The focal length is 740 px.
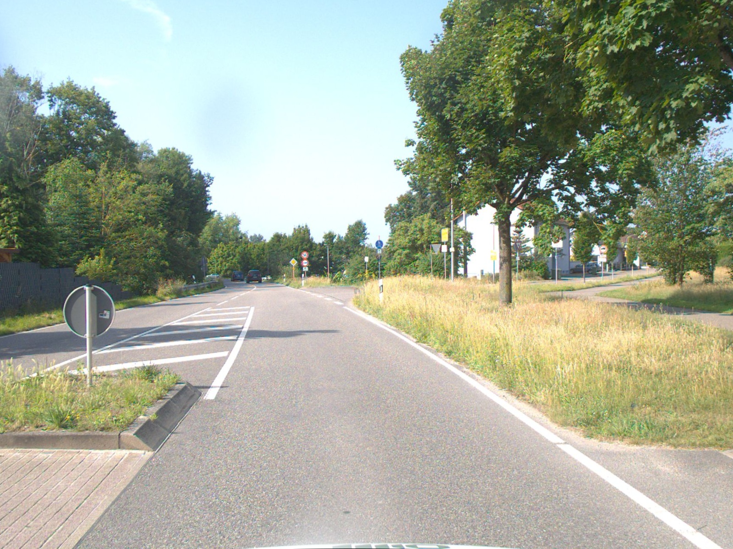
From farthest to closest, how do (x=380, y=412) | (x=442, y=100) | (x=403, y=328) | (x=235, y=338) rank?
(x=442, y=100)
(x=403, y=328)
(x=235, y=338)
(x=380, y=412)

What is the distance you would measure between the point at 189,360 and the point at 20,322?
399 inches

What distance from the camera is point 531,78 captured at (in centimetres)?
1024

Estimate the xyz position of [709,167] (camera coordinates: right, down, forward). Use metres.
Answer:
(15.22, -4.54, 33.09)

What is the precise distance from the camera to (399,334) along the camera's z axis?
1563 cm

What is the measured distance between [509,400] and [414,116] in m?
16.4

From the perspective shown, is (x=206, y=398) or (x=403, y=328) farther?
(x=403, y=328)

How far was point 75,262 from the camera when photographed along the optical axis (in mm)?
35267

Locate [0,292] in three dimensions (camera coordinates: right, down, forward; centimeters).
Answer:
(-1209, 56, 2418)

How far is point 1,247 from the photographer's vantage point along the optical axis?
25.2 meters

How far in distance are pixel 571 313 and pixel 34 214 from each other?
23.0 m

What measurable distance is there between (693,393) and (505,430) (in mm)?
2289

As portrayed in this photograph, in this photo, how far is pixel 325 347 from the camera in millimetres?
12919

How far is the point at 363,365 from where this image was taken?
35.4 ft

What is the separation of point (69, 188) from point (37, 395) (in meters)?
35.7

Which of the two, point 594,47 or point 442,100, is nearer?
point 594,47

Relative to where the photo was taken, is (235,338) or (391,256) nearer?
(235,338)

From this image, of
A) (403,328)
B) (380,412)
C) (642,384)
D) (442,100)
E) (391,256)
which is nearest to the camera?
(380,412)

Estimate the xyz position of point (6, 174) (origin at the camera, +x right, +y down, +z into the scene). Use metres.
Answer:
(-14.07, -3.72, 28.60)

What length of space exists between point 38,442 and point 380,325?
1245 cm

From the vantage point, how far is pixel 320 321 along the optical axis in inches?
743

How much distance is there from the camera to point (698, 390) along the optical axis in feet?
25.2

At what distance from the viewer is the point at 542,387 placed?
8.61 m
